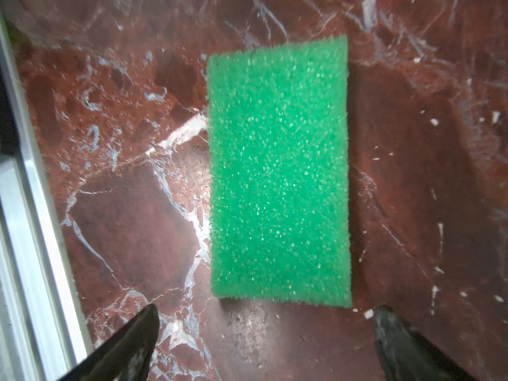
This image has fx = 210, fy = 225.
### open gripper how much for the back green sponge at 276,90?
To grasp the back green sponge at 276,90, the gripper must open about 76 mm.

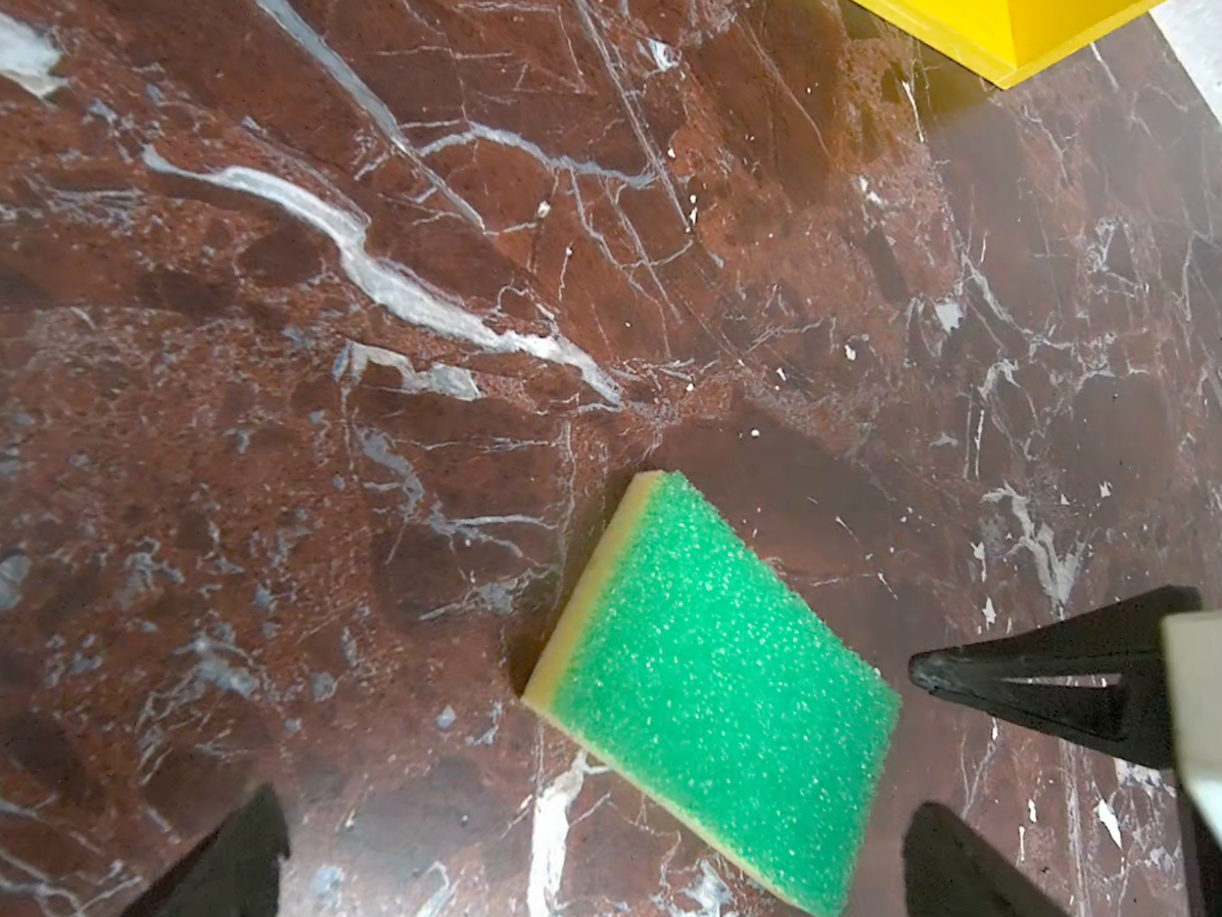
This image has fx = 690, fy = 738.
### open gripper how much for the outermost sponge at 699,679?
To grasp the outermost sponge at 699,679, the gripper must open about 69 mm.

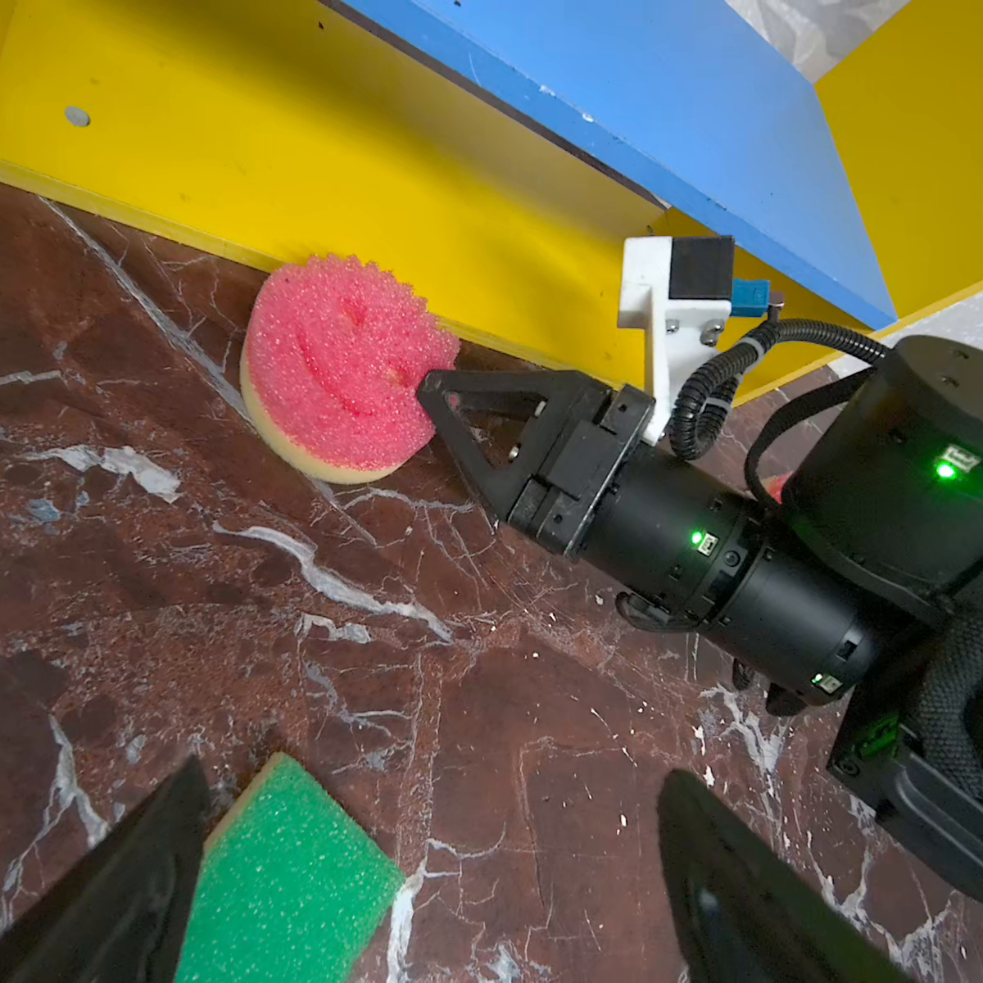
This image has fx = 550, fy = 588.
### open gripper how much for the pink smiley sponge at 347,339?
To grasp the pink smiley sponge at 347,339, the gripper must open about 80 mm.

